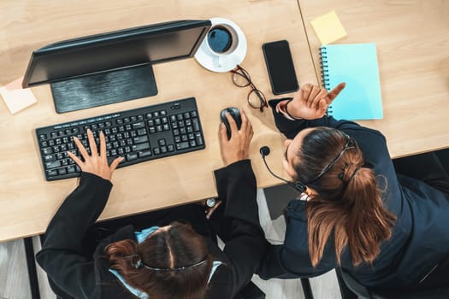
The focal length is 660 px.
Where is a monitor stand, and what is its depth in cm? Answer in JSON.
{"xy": [103, 88], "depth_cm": 175.9}
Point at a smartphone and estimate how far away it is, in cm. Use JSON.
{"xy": [280, 67], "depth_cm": 183.5}
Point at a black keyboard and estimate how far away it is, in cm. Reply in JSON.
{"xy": [125, 137], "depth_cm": 174.0}
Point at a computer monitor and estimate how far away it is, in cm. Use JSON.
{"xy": [111, 62], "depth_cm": 166.1}
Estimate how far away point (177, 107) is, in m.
1.765
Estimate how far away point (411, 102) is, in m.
1.877
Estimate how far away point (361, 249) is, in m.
1.638
